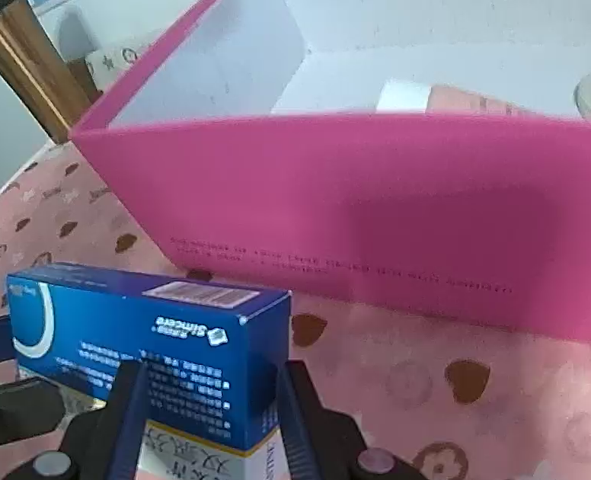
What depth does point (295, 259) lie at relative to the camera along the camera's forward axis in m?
0.21

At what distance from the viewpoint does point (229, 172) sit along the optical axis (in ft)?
0.59

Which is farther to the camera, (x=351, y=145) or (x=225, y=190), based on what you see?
(x=225, y=190)

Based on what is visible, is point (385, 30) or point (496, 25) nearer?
point (496, 25)

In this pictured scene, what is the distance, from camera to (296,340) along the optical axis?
21.5 cm

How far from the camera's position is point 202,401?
0.373ft

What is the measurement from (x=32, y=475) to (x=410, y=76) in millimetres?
331

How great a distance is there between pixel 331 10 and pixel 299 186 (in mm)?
250

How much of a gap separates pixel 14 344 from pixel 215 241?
0.11 m

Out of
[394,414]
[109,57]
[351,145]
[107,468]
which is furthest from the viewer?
[109,57]

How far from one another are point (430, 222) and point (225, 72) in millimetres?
206

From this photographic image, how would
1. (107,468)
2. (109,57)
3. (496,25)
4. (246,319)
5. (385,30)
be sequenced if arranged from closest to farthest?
(107,468), (246,319), (496,25), (385,30), (109,57)

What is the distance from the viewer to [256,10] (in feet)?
1.07

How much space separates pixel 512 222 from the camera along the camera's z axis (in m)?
0.14

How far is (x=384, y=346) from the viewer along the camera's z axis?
199 mm

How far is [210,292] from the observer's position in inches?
4.80

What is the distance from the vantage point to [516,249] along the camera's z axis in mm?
145

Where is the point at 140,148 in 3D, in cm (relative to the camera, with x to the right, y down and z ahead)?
(-6.5, -3.9, 19.0)

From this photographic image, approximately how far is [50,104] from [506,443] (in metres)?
0.53

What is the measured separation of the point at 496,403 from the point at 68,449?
153mm

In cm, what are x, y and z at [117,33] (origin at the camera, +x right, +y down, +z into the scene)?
(-21.3, -26.4, 51.8)

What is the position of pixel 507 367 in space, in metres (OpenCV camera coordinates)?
(0.088, 0.050, 0.172)

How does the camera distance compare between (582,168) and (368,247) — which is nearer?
(582,168)
